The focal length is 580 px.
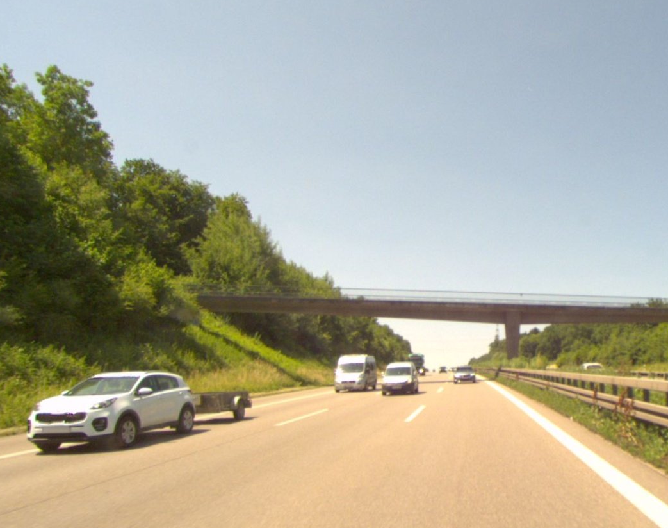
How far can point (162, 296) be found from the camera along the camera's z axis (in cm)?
4418

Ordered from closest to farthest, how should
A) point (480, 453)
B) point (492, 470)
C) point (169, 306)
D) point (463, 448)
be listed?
point (492, 470), point (480, 453), point (463, 448), point (169, 306)

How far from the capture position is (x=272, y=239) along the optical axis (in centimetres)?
7849

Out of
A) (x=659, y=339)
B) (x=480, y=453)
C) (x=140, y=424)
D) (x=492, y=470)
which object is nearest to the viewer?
(x=492, y=470)

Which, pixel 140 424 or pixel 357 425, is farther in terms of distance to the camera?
pixel 357 425

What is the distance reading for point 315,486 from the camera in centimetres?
821

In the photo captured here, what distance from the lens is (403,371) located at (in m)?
34.0

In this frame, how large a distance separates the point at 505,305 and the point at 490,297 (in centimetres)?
157

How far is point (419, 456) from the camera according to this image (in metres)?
10.1

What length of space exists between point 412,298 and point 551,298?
13.3 meters

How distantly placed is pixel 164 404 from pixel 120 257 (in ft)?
99.4

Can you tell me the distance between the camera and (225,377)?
41.6m

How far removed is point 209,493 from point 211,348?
4046 centimetres

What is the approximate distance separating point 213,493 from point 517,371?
3498 cm

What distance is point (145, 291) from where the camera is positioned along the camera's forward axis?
3957 cm

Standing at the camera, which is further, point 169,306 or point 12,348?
point 169,306

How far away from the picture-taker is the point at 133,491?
354 inches

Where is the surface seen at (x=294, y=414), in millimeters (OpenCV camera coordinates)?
(-1278, 5510, 21543)

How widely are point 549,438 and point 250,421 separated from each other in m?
11.0

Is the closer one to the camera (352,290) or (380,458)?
(380,458)

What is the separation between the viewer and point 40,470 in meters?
11.6

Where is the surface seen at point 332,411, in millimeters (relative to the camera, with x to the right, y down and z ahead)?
(49, 5682, 22631)

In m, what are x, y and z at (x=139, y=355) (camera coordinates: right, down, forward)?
(-10.30, 5.36, 35.56)
